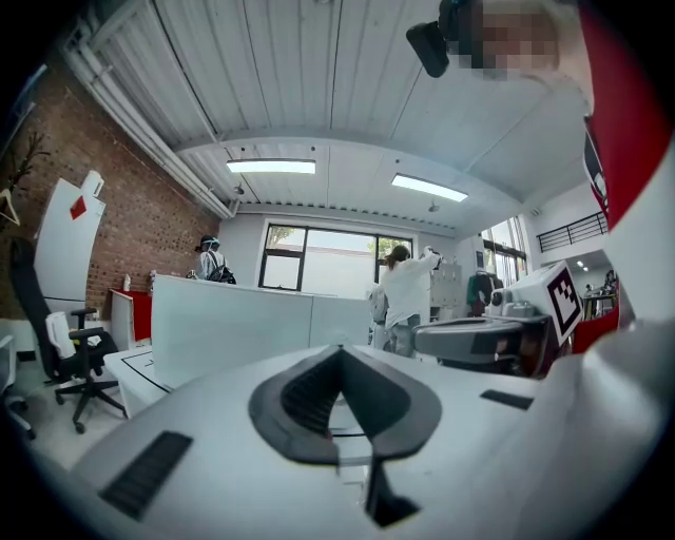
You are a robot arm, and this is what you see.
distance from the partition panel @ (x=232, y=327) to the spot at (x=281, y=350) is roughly 0.1 m
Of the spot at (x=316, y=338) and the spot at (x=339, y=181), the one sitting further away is the spot at (x=339, y=181).
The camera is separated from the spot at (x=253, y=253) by 3.1 m.
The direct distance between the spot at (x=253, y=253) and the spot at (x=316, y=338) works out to 3.4 m.
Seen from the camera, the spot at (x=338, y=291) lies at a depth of 3.4 m.
